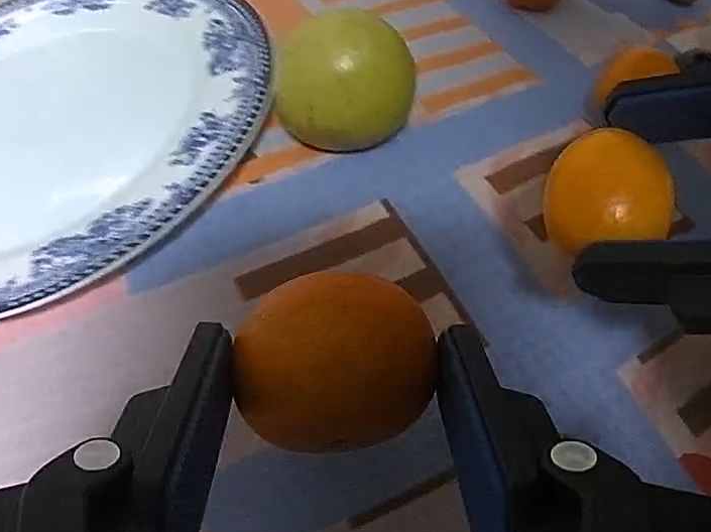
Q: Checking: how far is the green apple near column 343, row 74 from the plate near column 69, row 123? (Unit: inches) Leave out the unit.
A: 4.8
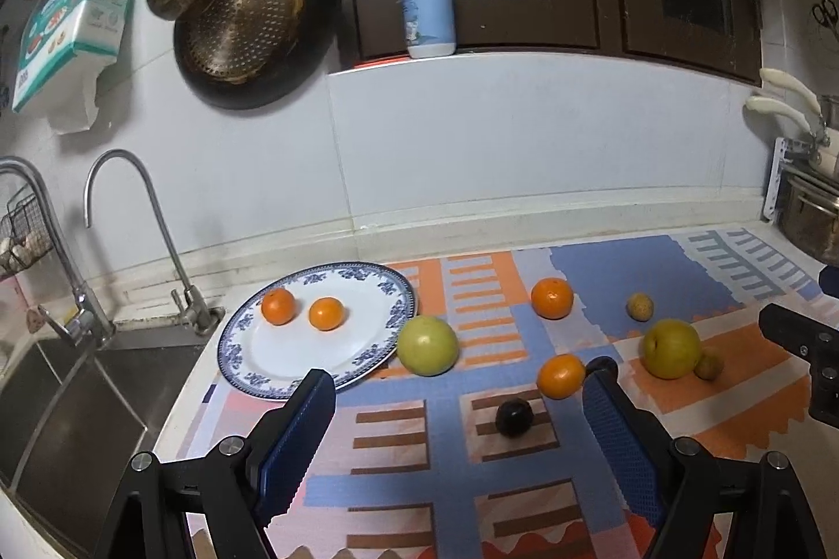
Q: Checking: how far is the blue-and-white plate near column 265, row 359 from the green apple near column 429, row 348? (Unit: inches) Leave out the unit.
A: 6.8
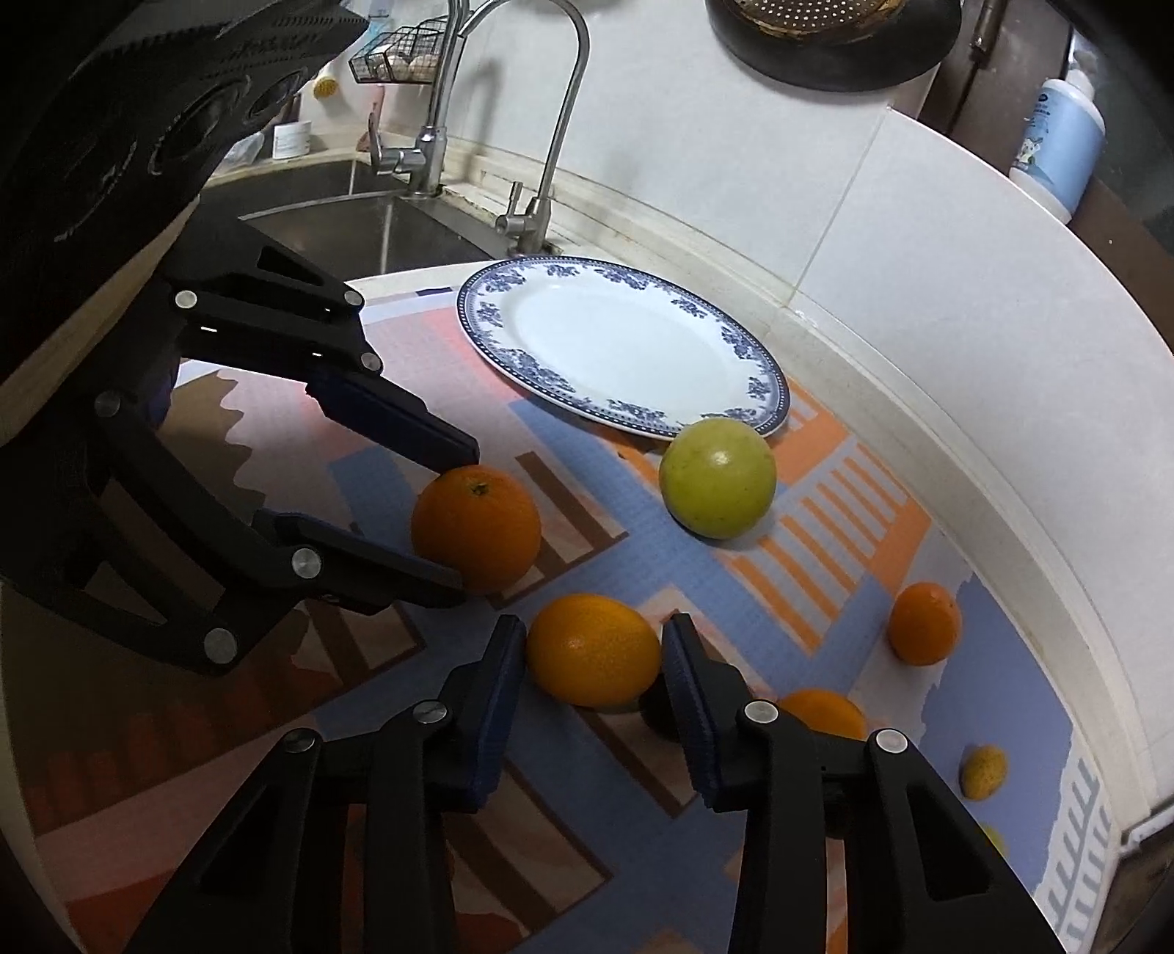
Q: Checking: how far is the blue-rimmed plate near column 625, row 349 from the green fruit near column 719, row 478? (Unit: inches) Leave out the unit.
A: 5.4
